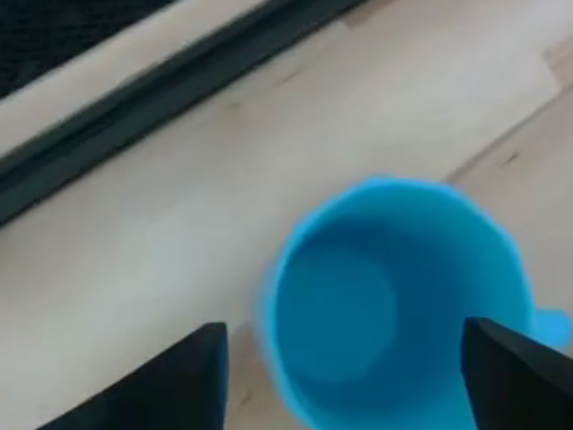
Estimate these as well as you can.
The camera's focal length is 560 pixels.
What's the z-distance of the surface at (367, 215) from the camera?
Around 0.217 meters.
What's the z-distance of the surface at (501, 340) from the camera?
Around 0.091 meters.
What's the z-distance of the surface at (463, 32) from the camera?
Around 0.307 meters.
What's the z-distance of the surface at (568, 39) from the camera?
Around 0.319 meters.
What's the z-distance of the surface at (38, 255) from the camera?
Around 0.249 meters.
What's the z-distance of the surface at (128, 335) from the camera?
Around 0.250 meters.
